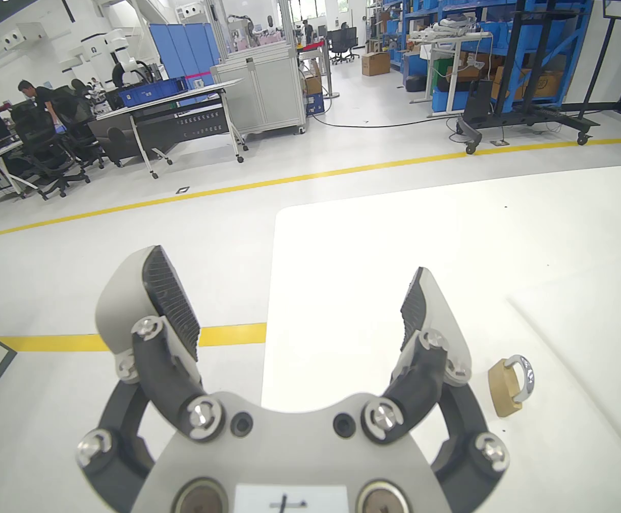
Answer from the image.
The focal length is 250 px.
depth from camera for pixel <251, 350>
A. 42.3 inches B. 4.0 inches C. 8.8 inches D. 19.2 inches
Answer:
A
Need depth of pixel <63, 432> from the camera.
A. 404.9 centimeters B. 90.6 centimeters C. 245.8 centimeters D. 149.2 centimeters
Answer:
B
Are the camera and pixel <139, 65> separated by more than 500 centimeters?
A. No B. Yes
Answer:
A
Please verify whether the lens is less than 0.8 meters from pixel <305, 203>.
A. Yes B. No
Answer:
B
